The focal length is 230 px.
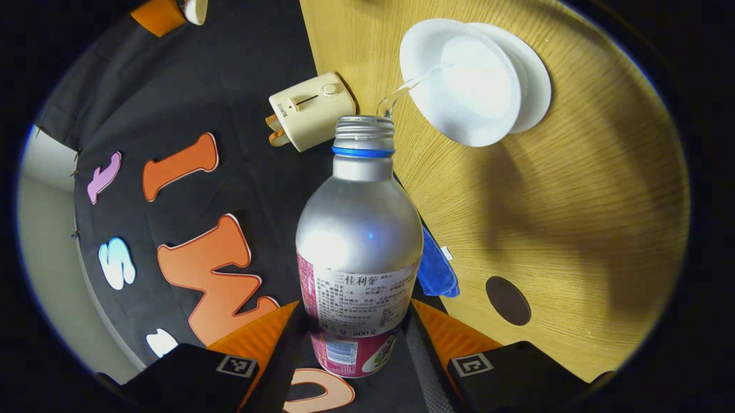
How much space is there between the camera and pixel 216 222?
19.24 inches

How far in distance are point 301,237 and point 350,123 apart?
0.06 meters

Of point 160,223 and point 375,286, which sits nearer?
point 375,286

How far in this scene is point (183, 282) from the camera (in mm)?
422

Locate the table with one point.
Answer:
(578, 237)

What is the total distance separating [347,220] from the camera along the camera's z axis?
0.09 meters

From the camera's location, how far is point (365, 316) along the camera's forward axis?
0.308 ft

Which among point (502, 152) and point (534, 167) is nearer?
point (534, 167)

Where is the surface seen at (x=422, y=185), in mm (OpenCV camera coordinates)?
(89, -38, 356)

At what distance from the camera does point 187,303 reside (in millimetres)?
408

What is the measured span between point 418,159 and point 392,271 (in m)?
0.27

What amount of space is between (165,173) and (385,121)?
2.182 ft

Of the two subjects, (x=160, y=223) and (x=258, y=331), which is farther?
(x=160, y=223)

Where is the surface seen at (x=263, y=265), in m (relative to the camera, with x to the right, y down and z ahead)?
(-0.249, 0.162, 0.483)

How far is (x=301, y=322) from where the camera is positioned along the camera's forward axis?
113mm

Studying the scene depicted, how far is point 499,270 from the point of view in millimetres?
239

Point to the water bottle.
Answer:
[358, 237]

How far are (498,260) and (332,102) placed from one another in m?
0.41

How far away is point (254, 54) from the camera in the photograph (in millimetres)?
416
